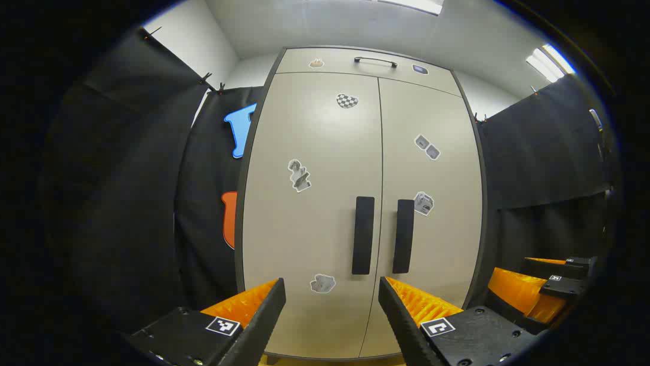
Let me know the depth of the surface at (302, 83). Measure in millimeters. 365 millimeters from the camera.
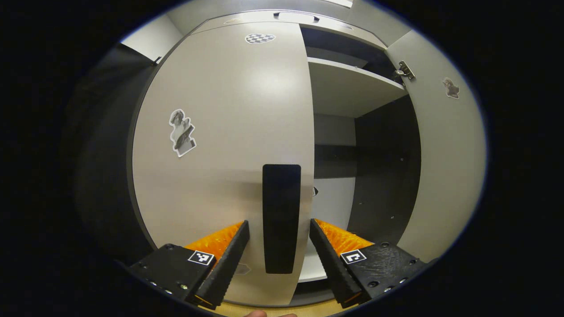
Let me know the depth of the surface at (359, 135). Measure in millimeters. 427 millimeters from the camera.
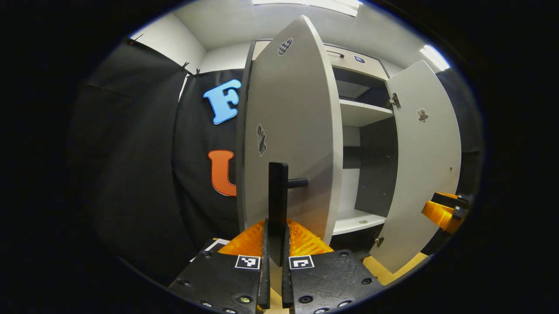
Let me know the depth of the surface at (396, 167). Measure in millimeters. 344 millimeters from the camera.
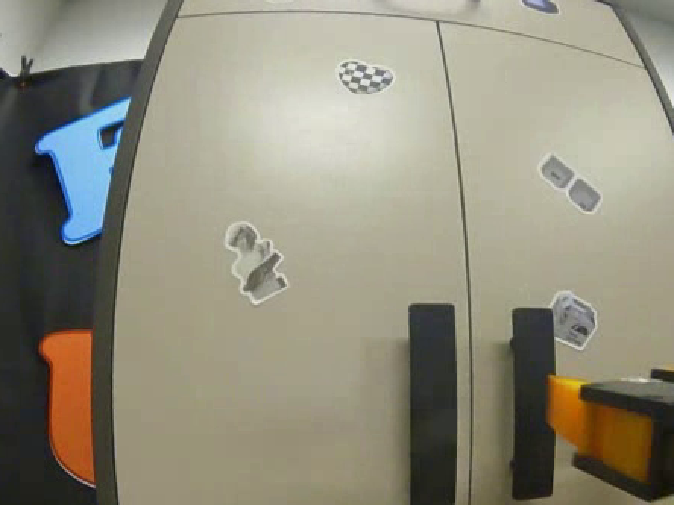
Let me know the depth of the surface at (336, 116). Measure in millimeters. 362 millimeters from the camera.
